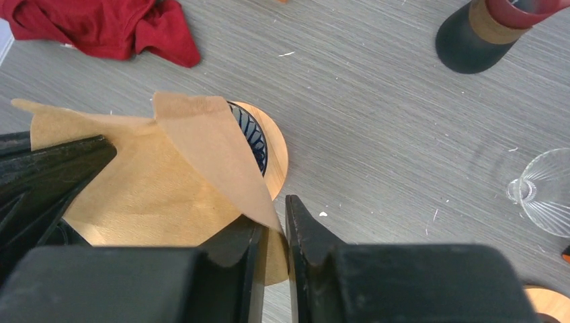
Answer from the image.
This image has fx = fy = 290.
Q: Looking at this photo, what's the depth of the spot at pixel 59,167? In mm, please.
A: 114 mm
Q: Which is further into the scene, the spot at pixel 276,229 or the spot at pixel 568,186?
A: The spot at pixel 568,186
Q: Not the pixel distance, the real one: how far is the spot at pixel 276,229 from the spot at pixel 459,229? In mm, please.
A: 377 mm
